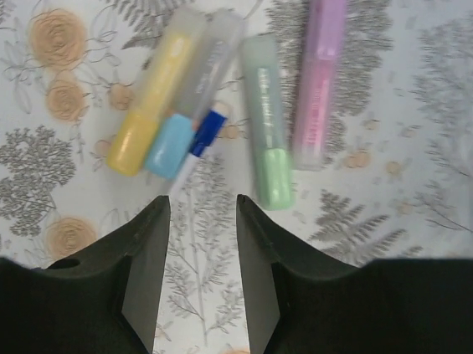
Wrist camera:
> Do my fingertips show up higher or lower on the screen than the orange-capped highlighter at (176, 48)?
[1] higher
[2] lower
2
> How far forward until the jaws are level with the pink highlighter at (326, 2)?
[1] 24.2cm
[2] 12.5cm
2
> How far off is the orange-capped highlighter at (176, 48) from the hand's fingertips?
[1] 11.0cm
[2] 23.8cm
1
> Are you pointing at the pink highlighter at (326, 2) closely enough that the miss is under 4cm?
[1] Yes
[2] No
2
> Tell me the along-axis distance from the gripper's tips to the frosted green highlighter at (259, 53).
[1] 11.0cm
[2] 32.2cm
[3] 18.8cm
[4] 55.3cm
1
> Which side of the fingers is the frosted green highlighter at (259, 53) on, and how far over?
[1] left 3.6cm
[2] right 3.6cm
2
